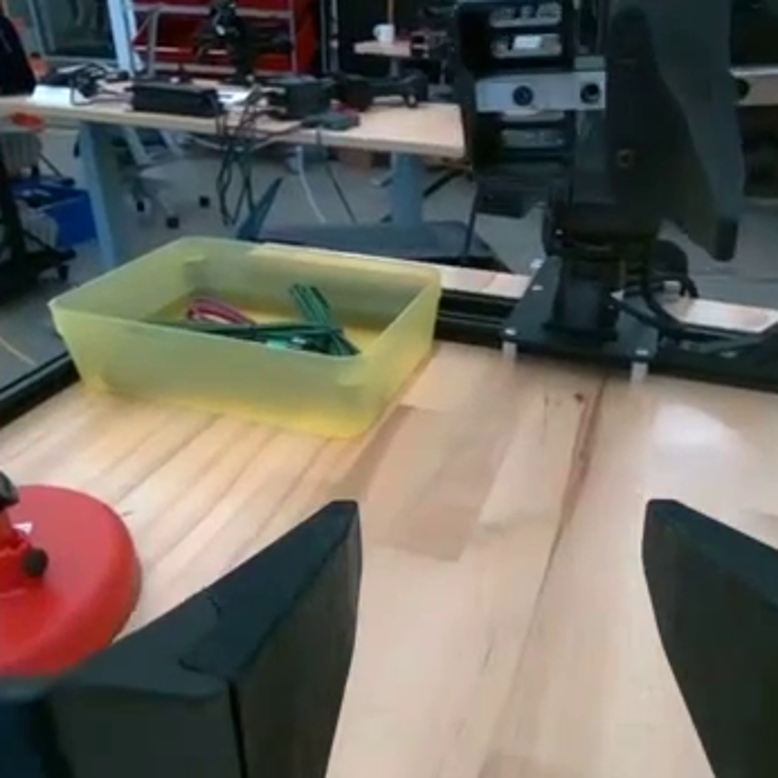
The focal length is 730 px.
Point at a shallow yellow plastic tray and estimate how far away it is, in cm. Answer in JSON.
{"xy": [309, 392], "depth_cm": 48.9}
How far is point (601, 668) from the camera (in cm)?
34.0
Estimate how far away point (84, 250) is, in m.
3.21
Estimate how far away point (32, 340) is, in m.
2.52
